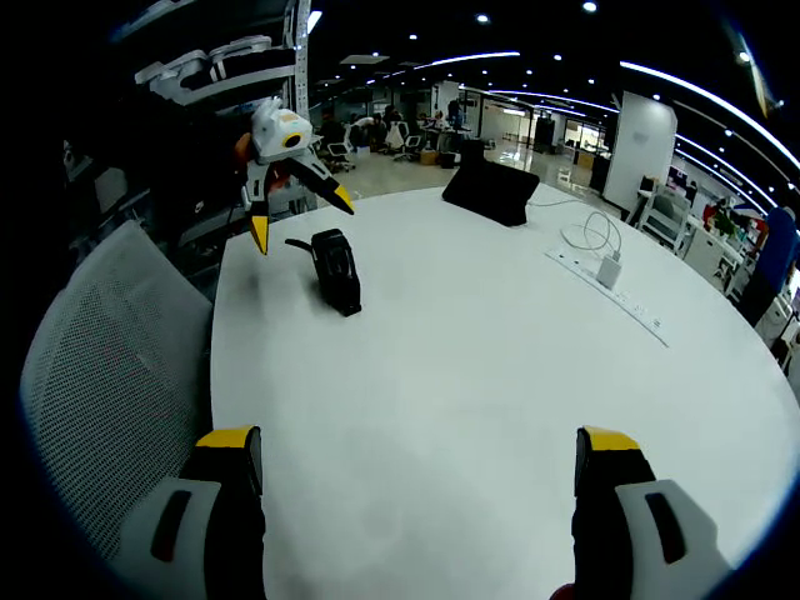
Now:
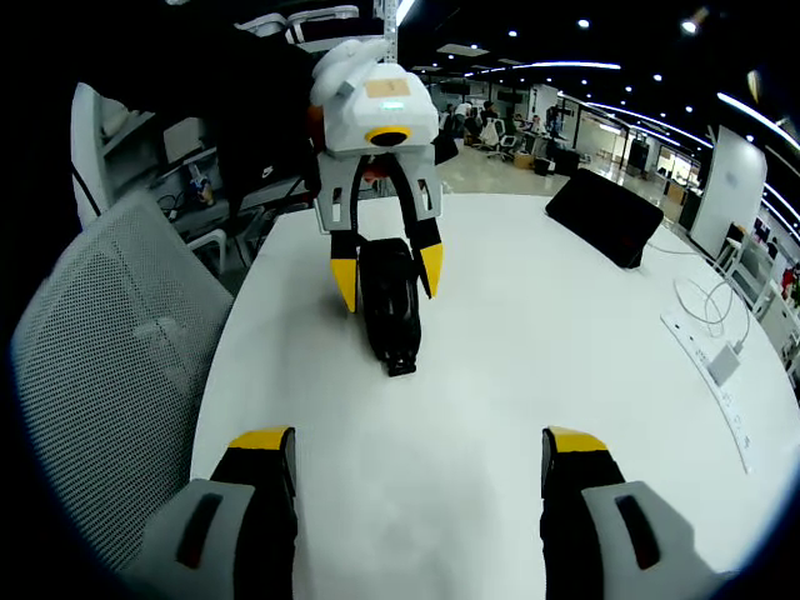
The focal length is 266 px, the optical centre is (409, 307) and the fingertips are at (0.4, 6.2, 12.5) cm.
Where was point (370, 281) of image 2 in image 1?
[323, 256]
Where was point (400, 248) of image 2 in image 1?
[336, 233]
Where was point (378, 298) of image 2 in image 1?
[330, 265]
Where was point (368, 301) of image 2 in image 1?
[324, 269]
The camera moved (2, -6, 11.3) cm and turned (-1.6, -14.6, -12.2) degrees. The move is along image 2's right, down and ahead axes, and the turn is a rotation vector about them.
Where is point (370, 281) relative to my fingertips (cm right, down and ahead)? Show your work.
In image 1: (323, 256)
Lens distortion: too large to triangulate
Depth by eye ≈ 19.3 cm
Right of the camera = (x - centre x) × depth / focal length = (370 - 409) × 19.3 / 266 = -2.8 cm
Down from the camera = (y - centre y) × depth / focal length = (281 - 307) × 19.3 / 266 = -1.9 cm
Offset = (right, down, depth) - fingertips = (-2.8, -1.9, 19.3) - (0.4, 6.2, 12.5) = (-3.2, -8.1, 6.8) cm
Between the fingers? no
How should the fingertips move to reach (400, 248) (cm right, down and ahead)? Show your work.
In image 1: (336, 233)
Lens distortion: too large to triangulate
Depth by eye ≈ 20.2 cm
Right of the camera = (x - centre x) × depth / focal length = (400 - 409) × 20.2 / 266 = -0.7 cm
Down from the camera = (y - centre y) × depth / focal length = (248 - 307) × 20.2 / 266 = -4.5 cm
Offset = (right, down, depth) - fingertips = (-0.7, -4.5, 20.2) - (0.4, 6.2, 12.5) = (-1.1, -10.7, 7.7) cm
Between the fingers? no
